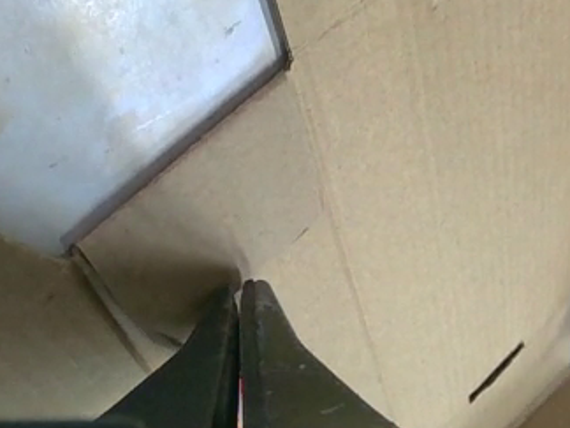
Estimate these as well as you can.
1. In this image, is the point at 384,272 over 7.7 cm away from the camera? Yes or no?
yes
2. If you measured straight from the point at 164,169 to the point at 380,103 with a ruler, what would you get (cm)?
5.1 cm
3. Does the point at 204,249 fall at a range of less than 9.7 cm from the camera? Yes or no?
no
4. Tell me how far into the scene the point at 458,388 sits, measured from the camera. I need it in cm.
25.2 cm
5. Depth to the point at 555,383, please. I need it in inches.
12.4 in
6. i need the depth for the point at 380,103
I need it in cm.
15.5 cm
